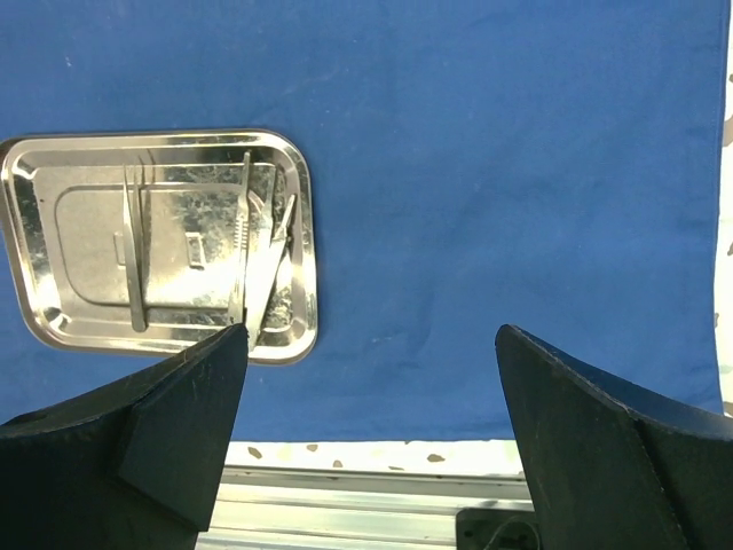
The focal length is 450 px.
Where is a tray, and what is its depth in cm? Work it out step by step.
Position in the image: (64, 206)
Edges: (158, 134), (158, 353)
Apparent size = 353 − 134 = 219 px
Physical size ≈ 16.4 cm
Depth = focal length × physical size / apparent size = 450 × 16.4 / 219 = 33.7 cm
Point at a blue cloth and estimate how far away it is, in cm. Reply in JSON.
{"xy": [512, 155], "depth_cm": 27.1}
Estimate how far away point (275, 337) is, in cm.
33.1
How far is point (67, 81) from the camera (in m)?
0.307
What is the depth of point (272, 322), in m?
0.329
